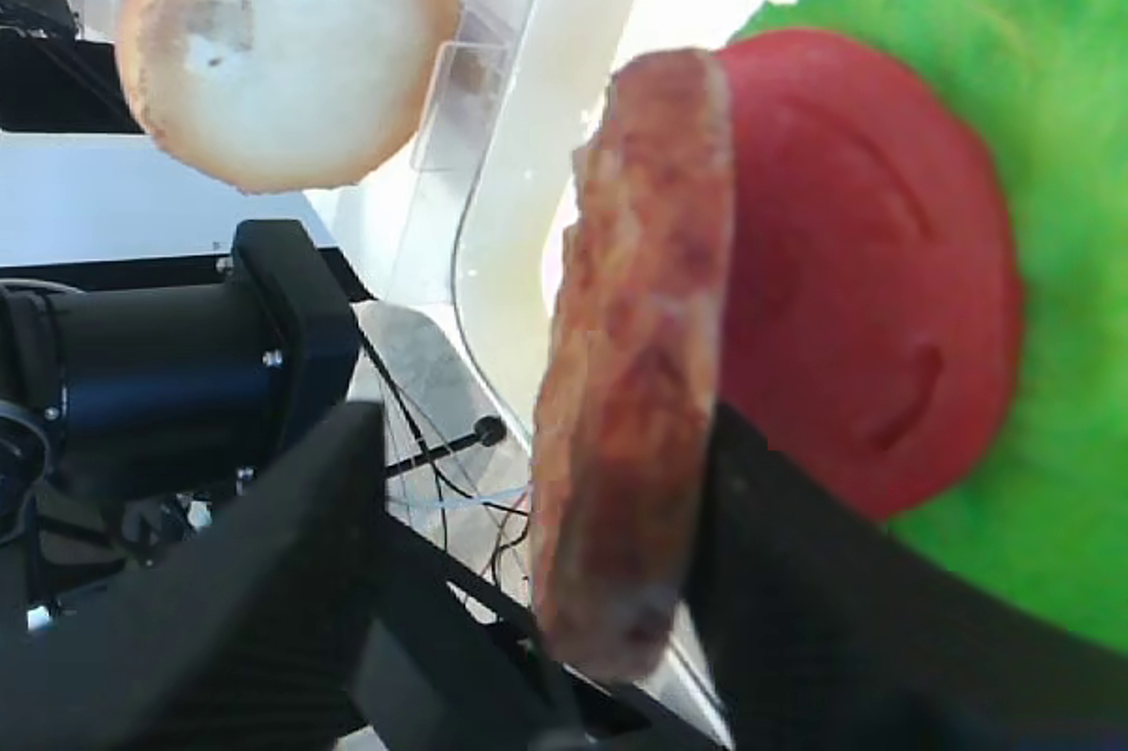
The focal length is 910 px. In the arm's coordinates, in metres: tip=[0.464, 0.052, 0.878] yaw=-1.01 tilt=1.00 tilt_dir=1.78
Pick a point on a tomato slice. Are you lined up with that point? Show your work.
Tomato slice: pixel (868, 271)
Spot straight below the gripper: (799, 408)
Error right in the picture ≈ 0.013 m
Error up in the picture ≈ 0.024 m
Picture right, in the arm's axes = (cos(yaw), sin(yaw)) = (cos(-1.01), sin(-1.01)) = (0.532, -0.847)
Picture up, in the arm's axes = (-sin(yaw), cos(yaw)) = (0.847, 0.532)
Move = error right × picture right + error up × picture up = 0.013 × (0.532, -0.847) + 0.024 × (0.847, 0.532) = (0.027, 0.002) m
New position = tip + move = (0.464, 0.052) + (0.027, 0.002) = (0.491, 0.054) m
Length of the move = √(0.027² + 0.002²) = 0.027 m
Lined up (within 0.02 m)? 0.027 ≥ 0.02, so no
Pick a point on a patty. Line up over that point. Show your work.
Patty: pixel (629, 357)
Spot straight below the gripper: (799, 408)
Error right in the picture ≈ 0.021 m, ignoring height (the point only appears left of the landing spot because of the viewpoint)
Error up in the picture ≈ 0.018 m
Picture right, in the arm's axes = (cos(yaw), sin(yaw)) = (cos(-1.01), sin(-1.01)) = (0.532, -0.847)
Picture up, in the arm's axes = (-sin(yaw), cos(yaw)) = (0.847, 0.532)
Move = error right × picture right + error up × picture up = 0.021 × (0.532, -0.847) + 0.018 × (0.847, 0.532) = (0.026, -0.008) m
New position = tip + move = (0.464, 0.052) + (0.026, -0.008) = (0.490, 0.044) m
Length of the move = √(0.026² + (-0.008)²) = 0.027 m
Lined up to begin with (within 0.02 m)? 0.027 ≥ 0.02, so no
